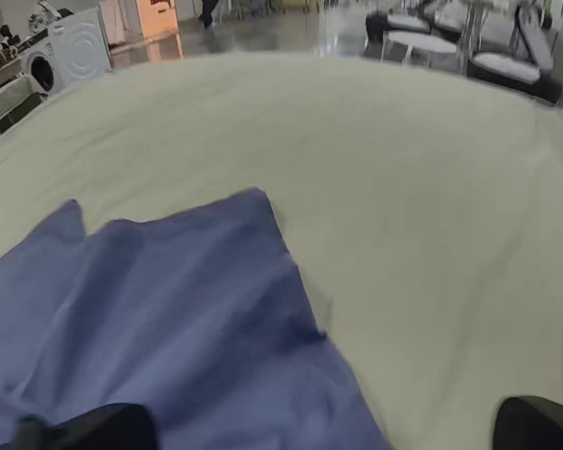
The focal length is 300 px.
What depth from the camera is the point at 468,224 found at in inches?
8.59

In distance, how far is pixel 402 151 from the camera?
1.008 ft

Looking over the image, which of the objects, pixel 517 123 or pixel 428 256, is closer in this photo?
pixel 428 256

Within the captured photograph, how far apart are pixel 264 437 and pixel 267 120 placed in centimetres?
35.5

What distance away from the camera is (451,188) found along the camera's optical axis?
255 mm

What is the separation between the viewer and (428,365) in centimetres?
13.9

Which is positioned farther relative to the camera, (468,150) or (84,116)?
(84,116)

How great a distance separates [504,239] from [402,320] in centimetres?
12.9

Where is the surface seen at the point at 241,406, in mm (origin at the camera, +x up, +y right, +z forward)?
(-93, -23, 136)

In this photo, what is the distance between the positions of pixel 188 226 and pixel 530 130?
53.5 cm

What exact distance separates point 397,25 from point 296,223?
3.54 meters

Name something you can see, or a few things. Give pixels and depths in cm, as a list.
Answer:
- shirt (143, 349): 16.1 cm

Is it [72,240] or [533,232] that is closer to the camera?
[533,232]

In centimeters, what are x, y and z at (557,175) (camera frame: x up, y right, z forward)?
(8.0, 35.3, 27.5)

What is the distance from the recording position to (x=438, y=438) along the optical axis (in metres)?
0.11

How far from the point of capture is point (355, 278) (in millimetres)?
189

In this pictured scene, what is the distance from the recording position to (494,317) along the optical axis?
15.4 centimetres

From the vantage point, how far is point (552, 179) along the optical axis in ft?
0.88
